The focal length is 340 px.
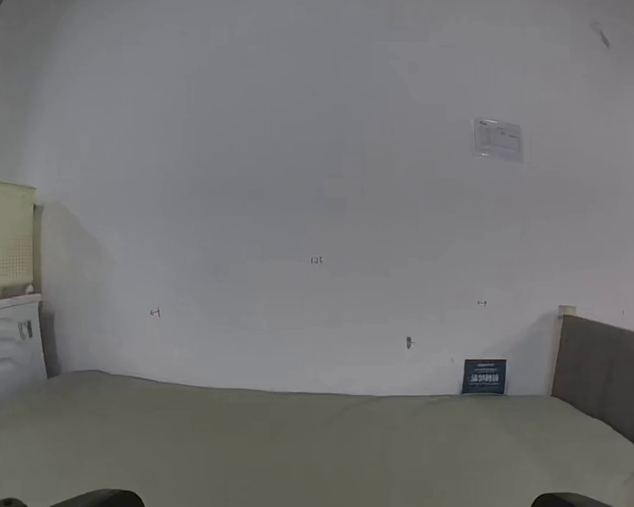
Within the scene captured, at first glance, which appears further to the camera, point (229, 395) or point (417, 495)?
point (229, 395)

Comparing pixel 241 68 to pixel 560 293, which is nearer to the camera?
pixel 560 293

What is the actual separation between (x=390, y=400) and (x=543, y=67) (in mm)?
1538

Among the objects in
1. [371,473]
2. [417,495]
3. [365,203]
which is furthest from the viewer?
[365,203]

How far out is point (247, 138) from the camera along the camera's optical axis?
122.6 cm

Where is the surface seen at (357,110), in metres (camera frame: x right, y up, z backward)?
(0.139, 0.538, -1.195)

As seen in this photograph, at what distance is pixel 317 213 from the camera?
46.58 inches

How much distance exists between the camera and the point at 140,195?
4.128ft

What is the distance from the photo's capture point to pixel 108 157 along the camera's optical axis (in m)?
1.288

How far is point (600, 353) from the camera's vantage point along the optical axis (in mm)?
738

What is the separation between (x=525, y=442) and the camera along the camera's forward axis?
0.642 m

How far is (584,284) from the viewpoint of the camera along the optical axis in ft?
3.510

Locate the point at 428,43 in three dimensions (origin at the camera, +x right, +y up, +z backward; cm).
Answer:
(42.2, 88.7, -118.4)

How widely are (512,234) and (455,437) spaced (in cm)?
77.5

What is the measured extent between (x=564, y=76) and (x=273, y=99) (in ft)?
4.117

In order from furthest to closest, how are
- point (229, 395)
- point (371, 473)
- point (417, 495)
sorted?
point (229, 395) → point (371, 473) → point (417, 495)

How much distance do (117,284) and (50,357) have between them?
23.37 inches

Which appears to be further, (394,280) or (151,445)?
(394,280)

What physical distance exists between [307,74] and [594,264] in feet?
4.473

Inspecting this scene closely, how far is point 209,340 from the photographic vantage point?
1.188m

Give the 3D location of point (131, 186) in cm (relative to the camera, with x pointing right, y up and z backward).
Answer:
(-76.2, 31.0, -126.6)

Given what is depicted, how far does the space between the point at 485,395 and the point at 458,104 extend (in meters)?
1.096

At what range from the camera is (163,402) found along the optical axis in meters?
0.940
